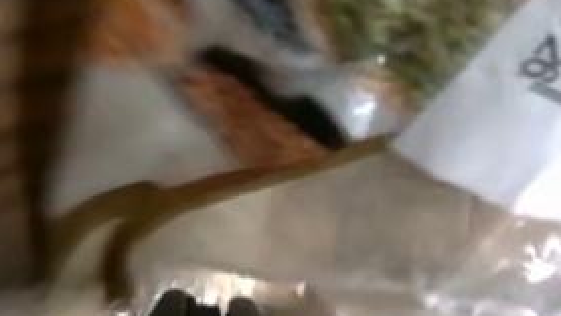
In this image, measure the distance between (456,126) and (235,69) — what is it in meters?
0.047

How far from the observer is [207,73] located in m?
0.088

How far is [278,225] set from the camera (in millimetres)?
113

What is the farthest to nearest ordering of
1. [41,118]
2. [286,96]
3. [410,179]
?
[410,179]
[286,96]
[41,118]

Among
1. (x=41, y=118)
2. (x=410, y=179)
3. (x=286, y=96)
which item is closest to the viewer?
(x=41, y=118)

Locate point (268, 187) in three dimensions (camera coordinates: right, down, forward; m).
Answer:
(-0.002, 0.005, 0.108)

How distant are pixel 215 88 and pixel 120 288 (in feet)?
0.113

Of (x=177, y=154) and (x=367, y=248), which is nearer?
(x=177, y=154)

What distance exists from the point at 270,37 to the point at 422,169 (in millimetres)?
43

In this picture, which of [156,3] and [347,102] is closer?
[156,3]

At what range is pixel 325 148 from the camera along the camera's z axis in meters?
0.110

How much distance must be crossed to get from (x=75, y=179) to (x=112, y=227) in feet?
0.037

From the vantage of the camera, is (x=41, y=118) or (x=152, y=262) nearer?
(x=41, y=118)

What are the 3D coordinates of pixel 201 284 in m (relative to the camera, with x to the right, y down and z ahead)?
(-0.013, 0.020, 0.108)

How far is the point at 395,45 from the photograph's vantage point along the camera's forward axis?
0.349 feet

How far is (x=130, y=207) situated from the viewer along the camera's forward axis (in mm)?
93

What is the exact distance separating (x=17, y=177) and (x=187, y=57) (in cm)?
2.6

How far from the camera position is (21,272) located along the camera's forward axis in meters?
0.087

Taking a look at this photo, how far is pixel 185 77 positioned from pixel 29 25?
23 millimetres

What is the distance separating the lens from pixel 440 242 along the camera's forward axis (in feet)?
0.409

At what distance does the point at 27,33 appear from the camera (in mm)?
69

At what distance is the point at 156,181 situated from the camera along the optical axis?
3.65 inches

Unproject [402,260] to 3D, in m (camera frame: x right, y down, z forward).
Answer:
(0.022, 0.018, 0.125)
